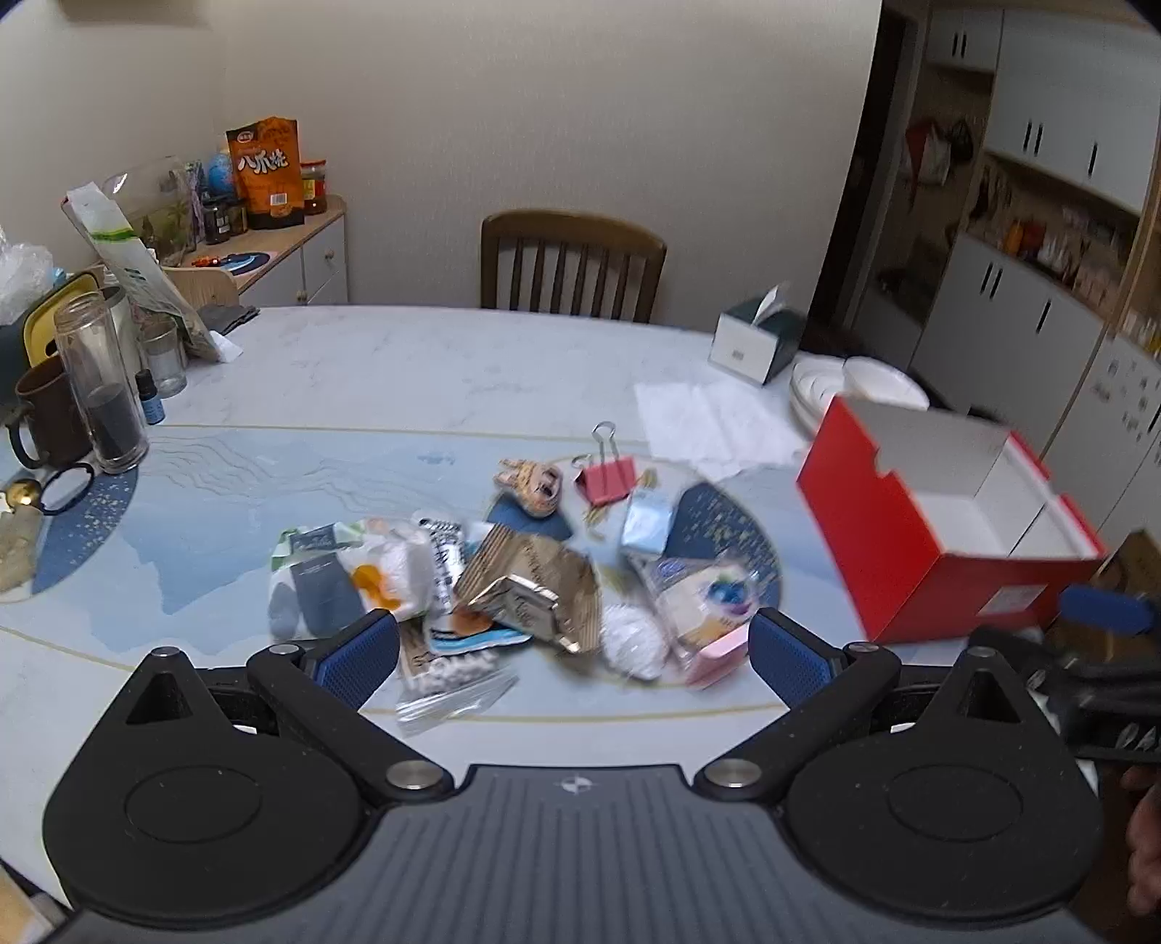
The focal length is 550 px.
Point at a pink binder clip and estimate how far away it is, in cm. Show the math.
Location: (606, 476)
Edges: (576, 480), (620, 456)
Size in pixels = √((620 - 576)² + (480 - 456)²) = 50 px
True size ≈ 4.4 cm
Distance = focal length × true size / size in pixels = 550 × 4.4 / 50 = 48.4 cm
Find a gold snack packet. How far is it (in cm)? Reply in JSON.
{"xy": [534, 585], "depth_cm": 33.4}
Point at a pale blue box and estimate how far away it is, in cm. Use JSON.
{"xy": [648, 516], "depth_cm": 38.4}
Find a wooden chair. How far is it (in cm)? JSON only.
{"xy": [574, 266], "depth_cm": 133.1}
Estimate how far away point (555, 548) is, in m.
0.364
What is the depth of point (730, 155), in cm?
116.0
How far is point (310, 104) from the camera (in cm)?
97.9
